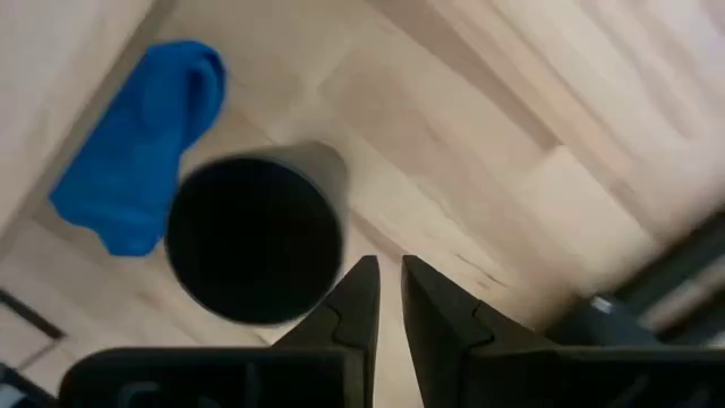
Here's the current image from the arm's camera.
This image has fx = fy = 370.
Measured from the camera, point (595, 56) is 24.5 centimetres away.
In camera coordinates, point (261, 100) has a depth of 26.4 centimetres.
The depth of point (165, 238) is 15.4 centimetres.
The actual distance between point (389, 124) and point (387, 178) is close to 4.0 centimetres.
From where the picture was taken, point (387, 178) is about 27.4 centimetres away.
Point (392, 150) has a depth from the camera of 26.8 centimetres.
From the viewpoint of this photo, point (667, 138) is 25.6 centimetres away.
